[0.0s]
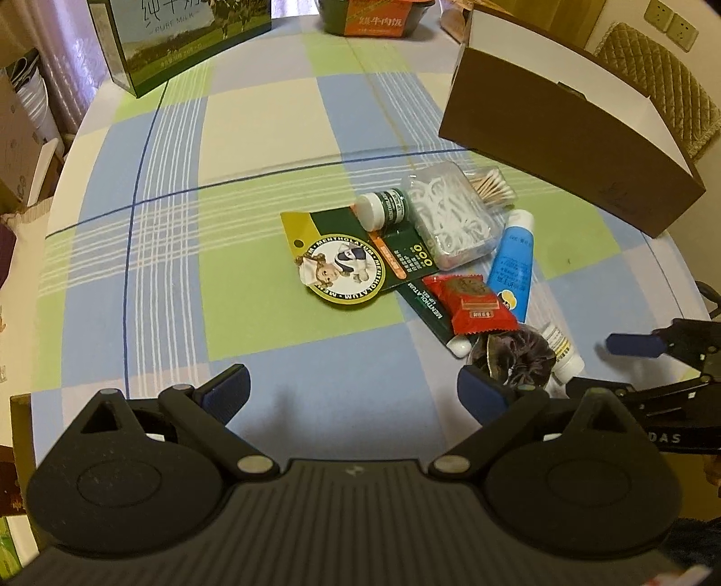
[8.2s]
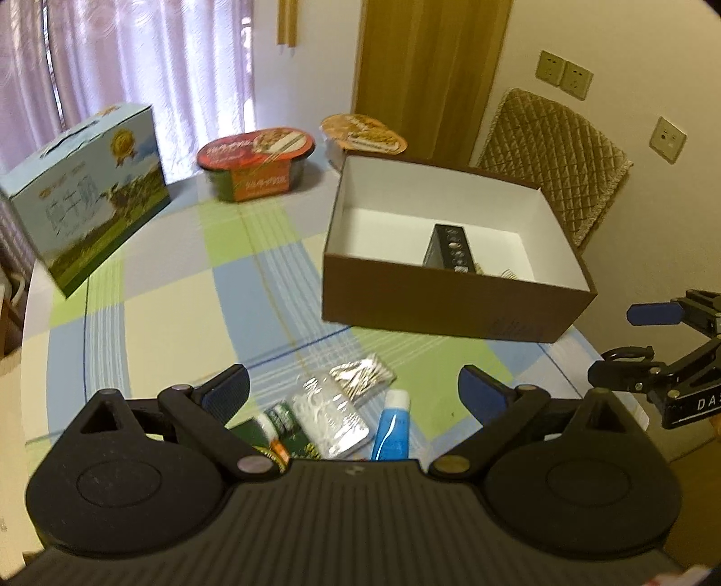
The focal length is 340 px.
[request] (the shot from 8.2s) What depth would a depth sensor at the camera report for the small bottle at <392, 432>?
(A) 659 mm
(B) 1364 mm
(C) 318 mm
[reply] (C)
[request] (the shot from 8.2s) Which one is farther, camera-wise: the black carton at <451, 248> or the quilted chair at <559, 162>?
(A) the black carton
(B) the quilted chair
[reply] (B)
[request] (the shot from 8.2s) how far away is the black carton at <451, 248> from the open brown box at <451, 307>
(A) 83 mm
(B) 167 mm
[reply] (A)
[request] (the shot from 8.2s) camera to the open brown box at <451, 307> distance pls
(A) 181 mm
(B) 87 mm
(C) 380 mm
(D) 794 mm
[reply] (C)
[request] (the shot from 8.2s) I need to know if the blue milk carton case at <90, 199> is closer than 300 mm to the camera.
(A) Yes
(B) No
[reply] (B)
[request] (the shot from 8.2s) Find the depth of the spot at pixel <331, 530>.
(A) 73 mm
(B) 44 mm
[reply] (B)
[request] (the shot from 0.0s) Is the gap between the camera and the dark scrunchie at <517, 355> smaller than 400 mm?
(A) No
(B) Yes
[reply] (B)
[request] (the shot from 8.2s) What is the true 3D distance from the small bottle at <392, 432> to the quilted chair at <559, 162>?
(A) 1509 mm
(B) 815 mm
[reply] (B)
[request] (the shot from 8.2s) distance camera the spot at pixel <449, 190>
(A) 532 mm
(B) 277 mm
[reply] (A)
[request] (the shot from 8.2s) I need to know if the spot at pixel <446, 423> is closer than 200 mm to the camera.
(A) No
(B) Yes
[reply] (A)
